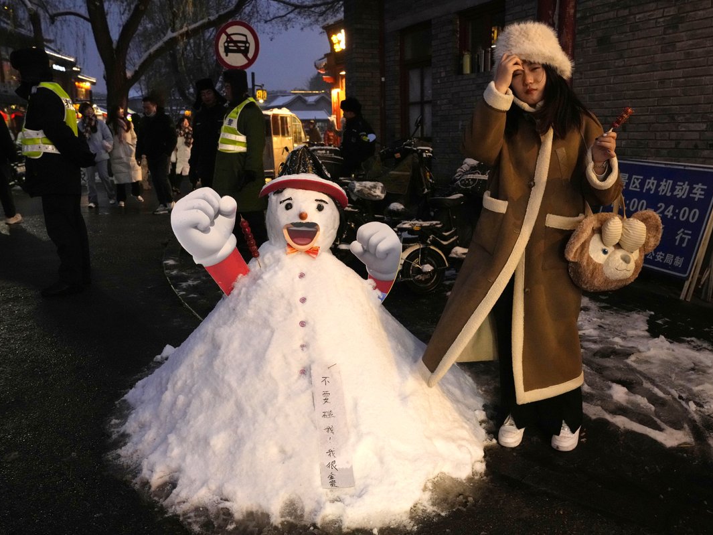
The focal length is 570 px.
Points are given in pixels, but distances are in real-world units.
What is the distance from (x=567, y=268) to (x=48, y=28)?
2449 cm

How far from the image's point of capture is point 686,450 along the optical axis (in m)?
3.03

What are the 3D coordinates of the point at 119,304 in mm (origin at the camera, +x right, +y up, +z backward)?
(-2437, -379, -5881)

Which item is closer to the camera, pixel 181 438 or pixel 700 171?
pixel 181 438

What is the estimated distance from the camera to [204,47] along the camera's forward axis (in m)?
36.9

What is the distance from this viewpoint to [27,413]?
361cm

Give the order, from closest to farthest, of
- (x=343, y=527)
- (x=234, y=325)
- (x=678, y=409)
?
(x=343, y=527), (x=234, y=325), (x=678, y=409)

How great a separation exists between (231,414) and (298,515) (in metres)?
0.57

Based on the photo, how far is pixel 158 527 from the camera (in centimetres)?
248

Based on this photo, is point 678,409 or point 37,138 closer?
point 678,409

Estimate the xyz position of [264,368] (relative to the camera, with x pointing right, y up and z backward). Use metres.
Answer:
(-0.44, -0.48, -2.72)

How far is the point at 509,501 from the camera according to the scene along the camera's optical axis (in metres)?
2.62

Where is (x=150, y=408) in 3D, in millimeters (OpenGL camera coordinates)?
(-1123, -772, -3123)

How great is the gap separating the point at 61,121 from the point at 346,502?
488 centimetres

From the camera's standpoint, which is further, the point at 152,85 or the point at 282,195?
the point at 152,85

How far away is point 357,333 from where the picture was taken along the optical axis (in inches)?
113

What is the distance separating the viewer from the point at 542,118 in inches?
104

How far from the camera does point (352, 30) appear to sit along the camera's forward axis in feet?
36.1

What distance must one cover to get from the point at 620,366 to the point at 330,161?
6.14 m

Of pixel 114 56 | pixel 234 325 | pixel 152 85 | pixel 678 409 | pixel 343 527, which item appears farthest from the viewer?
pixel 152 85

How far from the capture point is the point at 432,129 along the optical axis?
9.55 metres

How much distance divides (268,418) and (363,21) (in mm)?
9902

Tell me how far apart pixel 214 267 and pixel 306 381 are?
858mm
